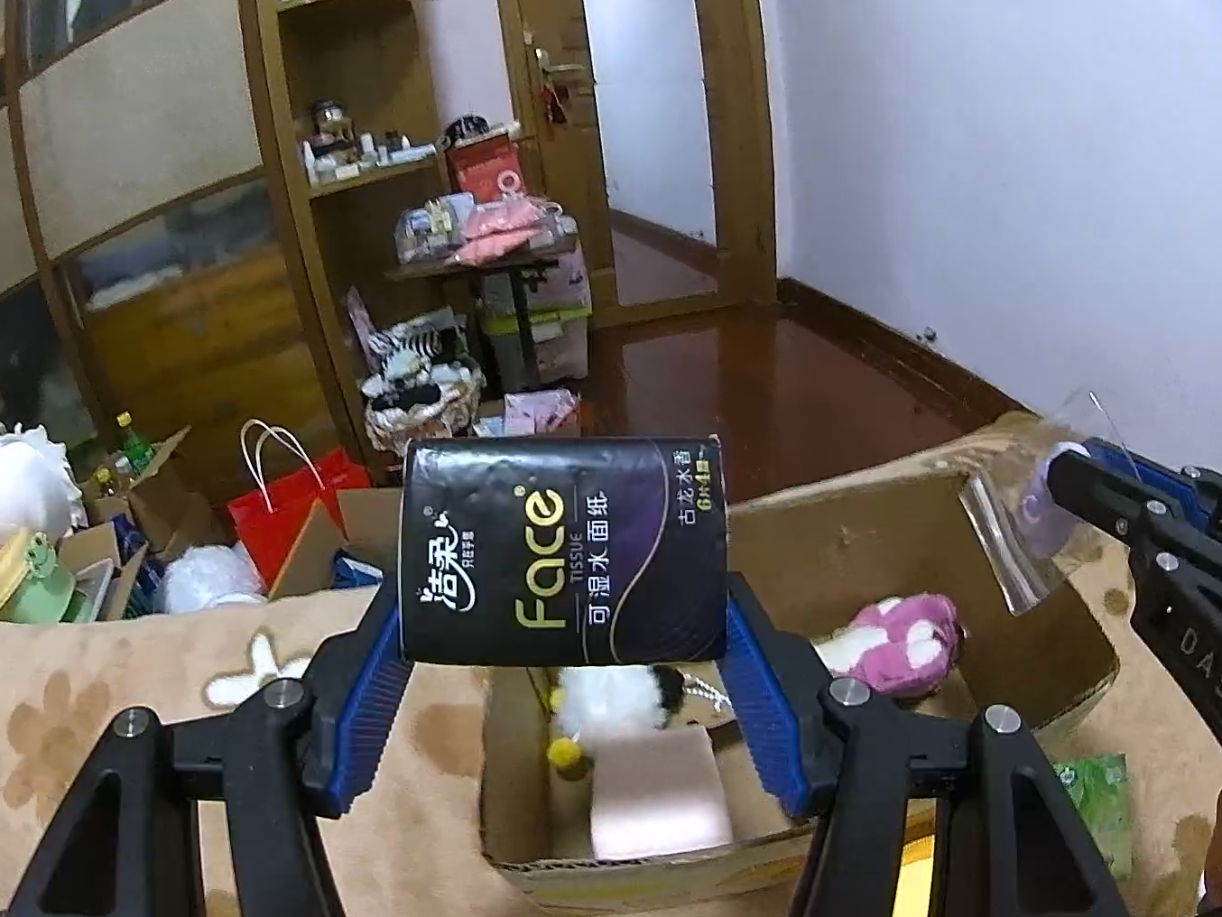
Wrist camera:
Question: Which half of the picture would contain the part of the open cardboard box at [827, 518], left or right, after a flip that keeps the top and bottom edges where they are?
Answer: left

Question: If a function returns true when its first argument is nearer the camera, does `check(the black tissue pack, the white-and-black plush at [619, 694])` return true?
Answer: yes

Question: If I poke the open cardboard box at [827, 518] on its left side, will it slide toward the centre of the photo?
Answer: no

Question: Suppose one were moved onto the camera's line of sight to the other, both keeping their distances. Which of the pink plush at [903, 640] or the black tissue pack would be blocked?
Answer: the pink plush

